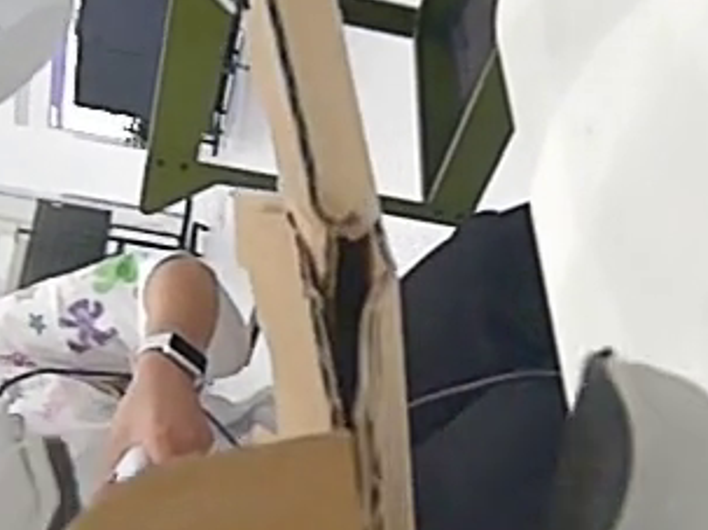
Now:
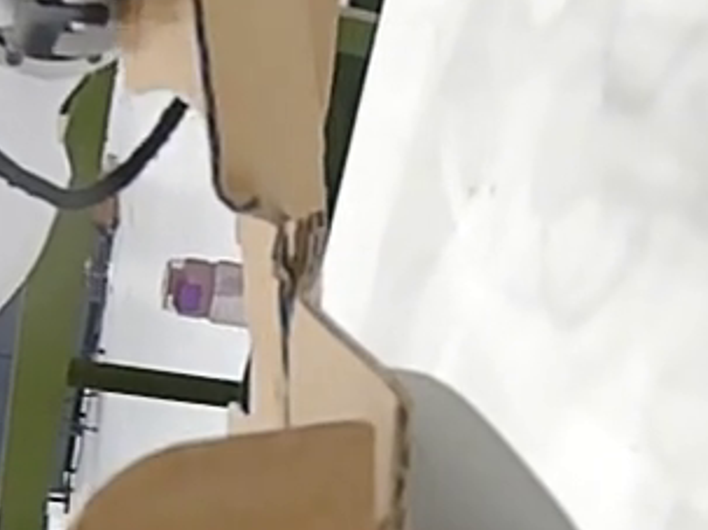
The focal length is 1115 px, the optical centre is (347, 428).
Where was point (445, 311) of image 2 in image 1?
out of view
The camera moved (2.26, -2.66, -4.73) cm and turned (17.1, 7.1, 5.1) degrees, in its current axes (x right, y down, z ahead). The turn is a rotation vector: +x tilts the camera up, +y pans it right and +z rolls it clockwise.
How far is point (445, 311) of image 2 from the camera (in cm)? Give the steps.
In image 1: out of view, so can't triangulate
Estimated depth: about 49.6 cm
